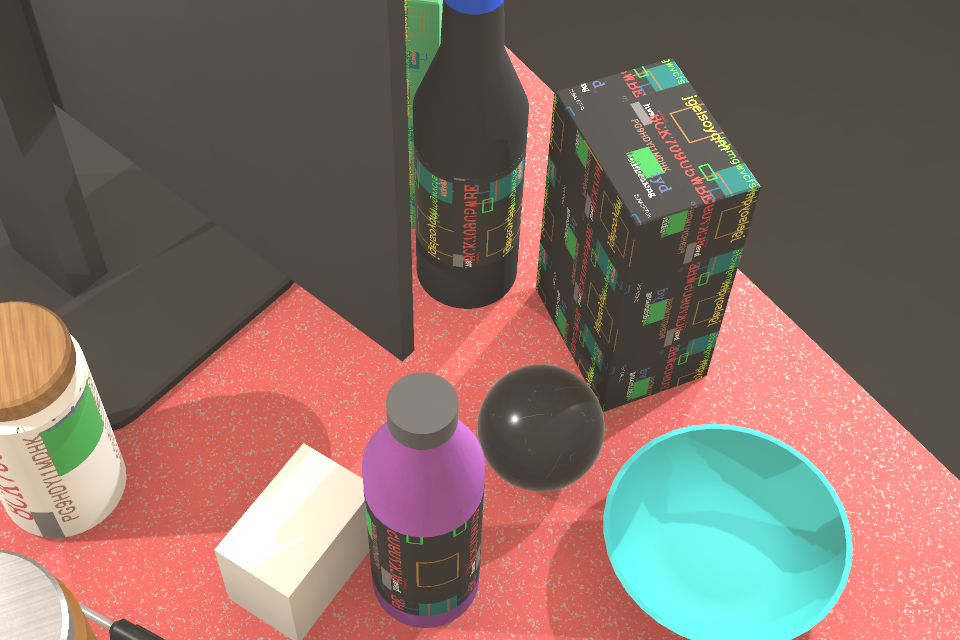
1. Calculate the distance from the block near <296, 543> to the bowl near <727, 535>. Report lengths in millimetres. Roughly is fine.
about 226 mm
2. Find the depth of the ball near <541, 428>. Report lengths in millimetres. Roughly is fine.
about 694 mm
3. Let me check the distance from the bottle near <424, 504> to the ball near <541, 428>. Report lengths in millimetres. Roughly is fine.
about 115 mm
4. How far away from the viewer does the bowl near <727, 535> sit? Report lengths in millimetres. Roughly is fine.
about 727 mm
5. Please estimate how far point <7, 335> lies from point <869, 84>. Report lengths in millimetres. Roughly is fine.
about 1804 mm
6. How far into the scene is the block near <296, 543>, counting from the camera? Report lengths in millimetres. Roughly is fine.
about 662 mm
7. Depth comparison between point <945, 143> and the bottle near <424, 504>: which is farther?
point <945, 143>
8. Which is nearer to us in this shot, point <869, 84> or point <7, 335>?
point <7, 335>
